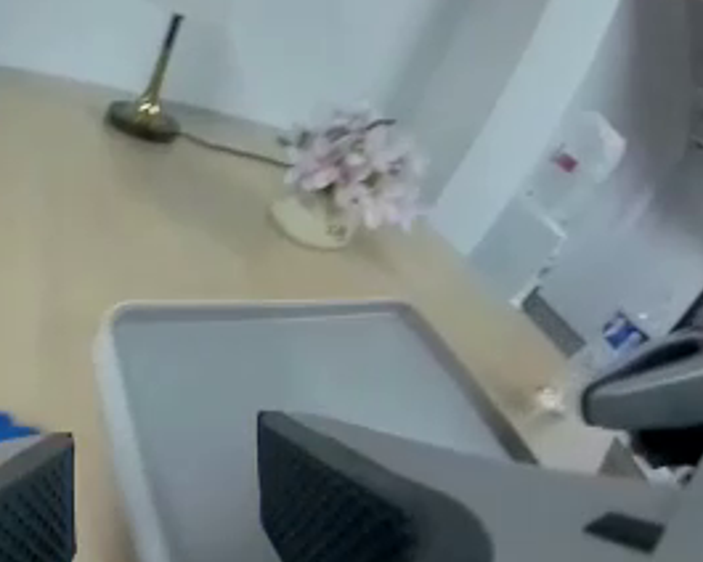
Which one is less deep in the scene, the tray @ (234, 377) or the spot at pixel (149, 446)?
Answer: The spot at pixel (149, 446) is nearer the lens.
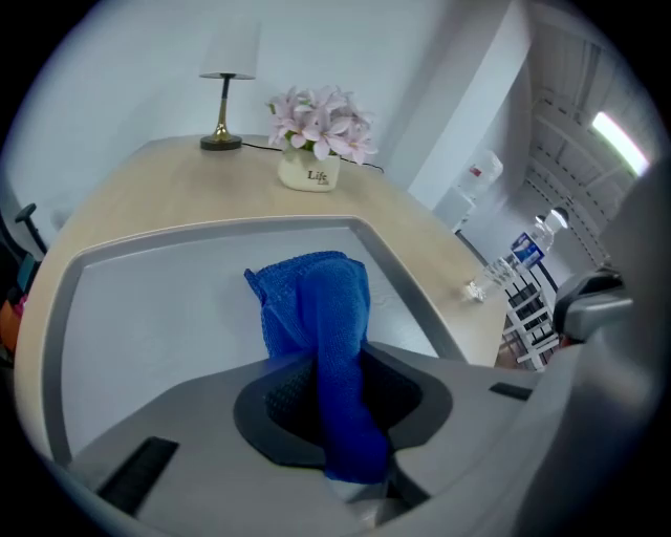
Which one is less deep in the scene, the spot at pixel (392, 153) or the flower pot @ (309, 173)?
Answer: The flower pot @ (309, 173) is nearer the lens.
